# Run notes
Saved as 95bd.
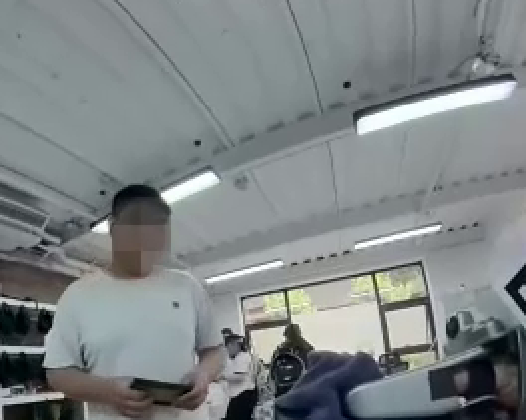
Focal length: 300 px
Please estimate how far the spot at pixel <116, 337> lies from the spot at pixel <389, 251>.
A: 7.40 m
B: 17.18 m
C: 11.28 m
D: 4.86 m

D

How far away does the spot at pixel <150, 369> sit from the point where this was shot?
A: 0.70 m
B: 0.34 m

A

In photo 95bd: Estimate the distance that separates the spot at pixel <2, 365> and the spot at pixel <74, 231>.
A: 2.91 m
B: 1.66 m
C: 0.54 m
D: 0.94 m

B

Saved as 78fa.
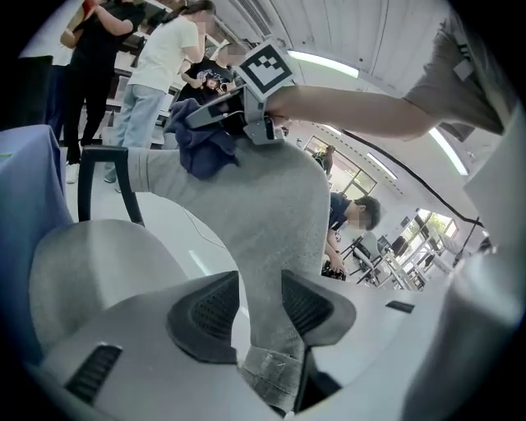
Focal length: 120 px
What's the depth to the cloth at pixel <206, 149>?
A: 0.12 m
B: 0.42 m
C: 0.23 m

C

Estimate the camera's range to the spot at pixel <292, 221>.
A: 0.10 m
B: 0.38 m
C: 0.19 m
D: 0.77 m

C

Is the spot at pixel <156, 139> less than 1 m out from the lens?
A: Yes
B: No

B

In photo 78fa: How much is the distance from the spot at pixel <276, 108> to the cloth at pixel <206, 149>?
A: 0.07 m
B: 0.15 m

B

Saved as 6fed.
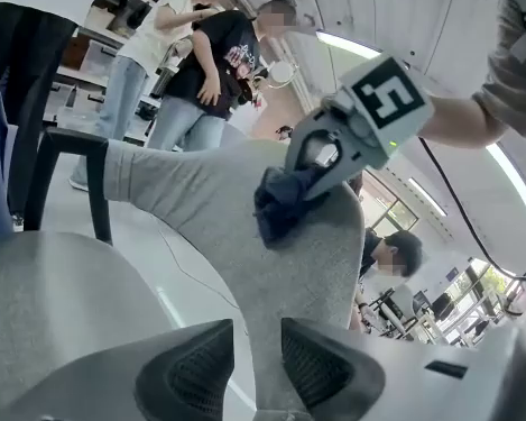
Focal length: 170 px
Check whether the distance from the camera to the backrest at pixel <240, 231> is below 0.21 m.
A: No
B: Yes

A

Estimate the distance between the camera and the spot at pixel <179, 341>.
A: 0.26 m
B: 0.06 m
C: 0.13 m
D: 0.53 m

B

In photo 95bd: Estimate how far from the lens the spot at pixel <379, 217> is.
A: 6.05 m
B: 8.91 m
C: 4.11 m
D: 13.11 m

C

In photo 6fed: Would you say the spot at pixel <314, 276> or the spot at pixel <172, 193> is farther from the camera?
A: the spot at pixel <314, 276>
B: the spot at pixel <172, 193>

B

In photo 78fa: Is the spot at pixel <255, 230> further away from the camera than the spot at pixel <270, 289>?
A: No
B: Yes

B

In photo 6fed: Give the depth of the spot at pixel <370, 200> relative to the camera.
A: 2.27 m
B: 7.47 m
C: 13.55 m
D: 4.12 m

D

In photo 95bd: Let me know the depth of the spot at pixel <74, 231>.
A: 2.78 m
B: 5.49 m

A

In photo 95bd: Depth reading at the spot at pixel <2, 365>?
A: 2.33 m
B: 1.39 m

B

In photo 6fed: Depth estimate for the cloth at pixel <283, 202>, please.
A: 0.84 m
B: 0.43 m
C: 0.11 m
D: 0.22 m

D

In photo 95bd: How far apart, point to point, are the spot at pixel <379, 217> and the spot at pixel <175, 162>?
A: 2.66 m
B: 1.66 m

A

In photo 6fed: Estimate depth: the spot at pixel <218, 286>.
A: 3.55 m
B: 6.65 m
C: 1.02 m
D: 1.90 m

C

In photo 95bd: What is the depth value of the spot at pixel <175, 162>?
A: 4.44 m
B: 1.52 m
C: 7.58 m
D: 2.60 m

D

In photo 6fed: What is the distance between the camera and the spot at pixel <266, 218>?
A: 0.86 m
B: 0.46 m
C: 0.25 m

C

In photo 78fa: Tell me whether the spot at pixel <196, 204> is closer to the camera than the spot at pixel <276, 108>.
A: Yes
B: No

B

